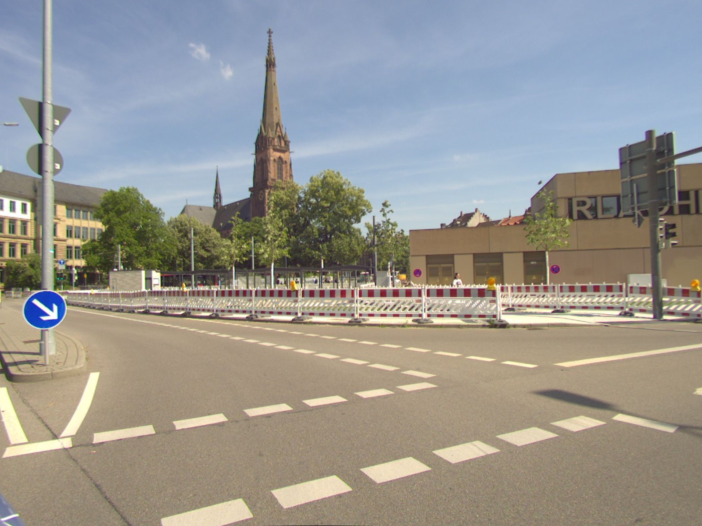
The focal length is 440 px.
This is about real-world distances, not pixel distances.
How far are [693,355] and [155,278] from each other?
138 ft

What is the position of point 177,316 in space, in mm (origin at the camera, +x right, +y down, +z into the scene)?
(-7677, 2295, 18915)

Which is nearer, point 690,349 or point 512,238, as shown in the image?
point 690,349

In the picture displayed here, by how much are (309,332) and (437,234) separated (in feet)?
63.7

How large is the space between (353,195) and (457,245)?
45.6 m

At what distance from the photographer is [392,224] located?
2336 centimetres

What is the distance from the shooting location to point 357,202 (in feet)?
261

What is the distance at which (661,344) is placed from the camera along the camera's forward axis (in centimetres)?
883

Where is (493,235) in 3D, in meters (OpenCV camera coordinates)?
(9.04, -1.70, 28.70)

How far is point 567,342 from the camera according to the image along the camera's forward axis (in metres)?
9.26

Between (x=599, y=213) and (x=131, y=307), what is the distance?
90.6 ft

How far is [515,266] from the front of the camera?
28417 millimetres

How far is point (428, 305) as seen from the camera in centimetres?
2194

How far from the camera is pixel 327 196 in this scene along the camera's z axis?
74.7 metres

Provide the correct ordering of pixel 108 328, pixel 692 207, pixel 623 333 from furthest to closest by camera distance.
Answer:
pixel 692 207
pixel 108 328
pixel 623 333

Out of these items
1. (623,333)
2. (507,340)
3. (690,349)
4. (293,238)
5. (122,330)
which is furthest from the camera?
(293,238)

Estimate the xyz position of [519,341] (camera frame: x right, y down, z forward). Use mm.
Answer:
(3507, 1598, 9437)

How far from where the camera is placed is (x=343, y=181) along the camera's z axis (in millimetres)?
76324

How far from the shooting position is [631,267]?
27039mm

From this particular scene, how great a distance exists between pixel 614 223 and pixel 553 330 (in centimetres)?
1916

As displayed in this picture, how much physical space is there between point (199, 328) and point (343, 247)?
6194 cm

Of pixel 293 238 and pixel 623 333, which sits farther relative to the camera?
pixel 293 238

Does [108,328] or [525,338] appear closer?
[525,338]
